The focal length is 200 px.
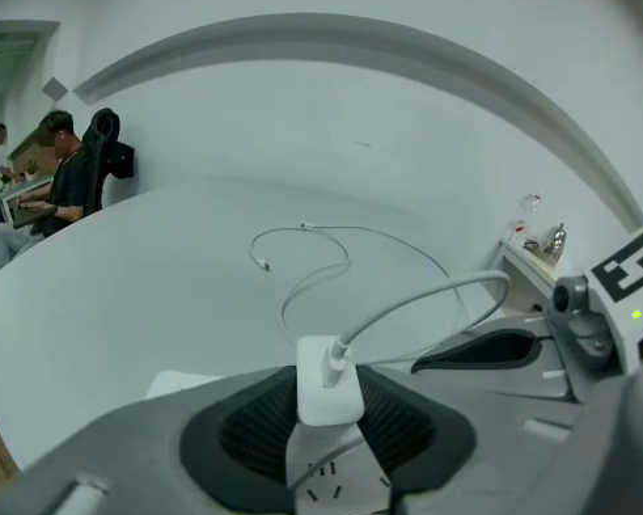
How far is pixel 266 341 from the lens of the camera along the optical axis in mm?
189

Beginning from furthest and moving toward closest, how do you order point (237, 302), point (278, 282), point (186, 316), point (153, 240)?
point (153, 240) → point (278, 282) → point (237, 302) → point (186, 316)

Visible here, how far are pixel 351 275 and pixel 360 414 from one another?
237 mm

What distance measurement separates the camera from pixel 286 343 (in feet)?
0.623

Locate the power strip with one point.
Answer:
[334,493]

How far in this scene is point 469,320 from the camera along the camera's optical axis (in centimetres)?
25.7

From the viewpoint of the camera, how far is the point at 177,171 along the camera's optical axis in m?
1.075

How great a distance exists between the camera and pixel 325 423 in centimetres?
9.0

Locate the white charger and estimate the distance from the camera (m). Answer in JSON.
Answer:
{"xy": [325, 401], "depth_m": 0.094}

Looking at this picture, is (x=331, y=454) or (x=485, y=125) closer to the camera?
(x=331, y=454)

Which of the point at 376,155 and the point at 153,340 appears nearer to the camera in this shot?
the point at 153,340

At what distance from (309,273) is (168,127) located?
4.656ft

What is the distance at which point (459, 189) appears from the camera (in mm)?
849

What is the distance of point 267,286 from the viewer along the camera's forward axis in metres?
0.264

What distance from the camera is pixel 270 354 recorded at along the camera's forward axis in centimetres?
17.6

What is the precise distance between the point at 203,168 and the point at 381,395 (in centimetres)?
135.2

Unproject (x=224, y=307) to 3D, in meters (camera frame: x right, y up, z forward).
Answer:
(-0.116, -0.058, 0.218)

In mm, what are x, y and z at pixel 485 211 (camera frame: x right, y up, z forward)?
(861, 258, 859)

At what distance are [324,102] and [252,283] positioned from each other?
0.932 m
